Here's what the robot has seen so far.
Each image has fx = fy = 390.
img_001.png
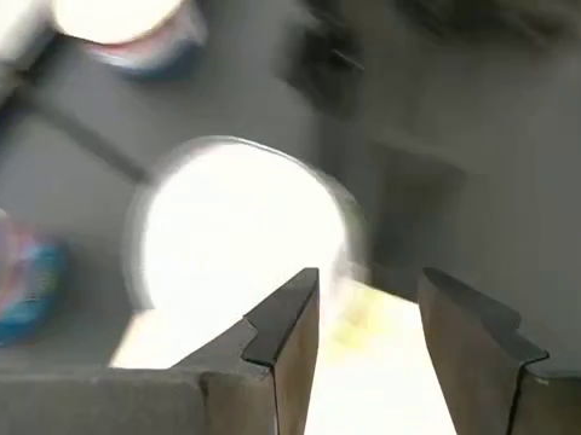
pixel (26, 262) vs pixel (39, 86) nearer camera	pixel (26, 262)
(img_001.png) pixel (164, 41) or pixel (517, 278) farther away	pixel (164, 41)
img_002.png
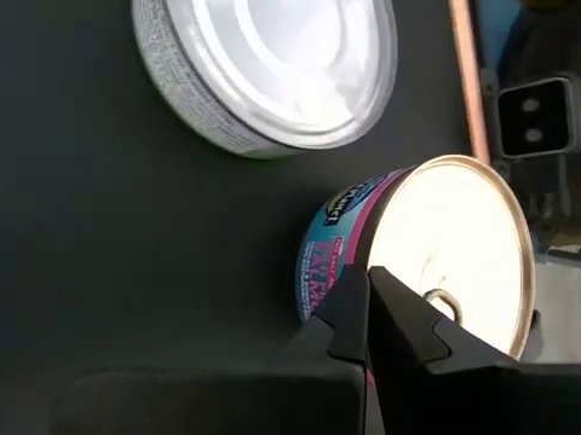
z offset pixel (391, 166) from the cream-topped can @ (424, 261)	8.1 cm
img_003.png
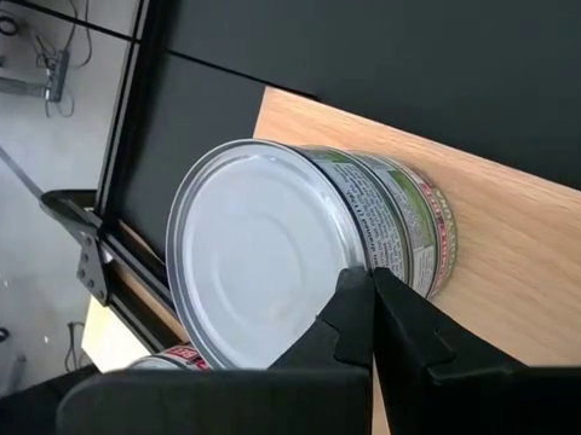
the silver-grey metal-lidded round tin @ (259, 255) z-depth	12.9 cm
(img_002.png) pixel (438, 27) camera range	22.5 cm
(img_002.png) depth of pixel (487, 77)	24.3 cm
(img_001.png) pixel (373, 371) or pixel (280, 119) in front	pixel (373, 371)
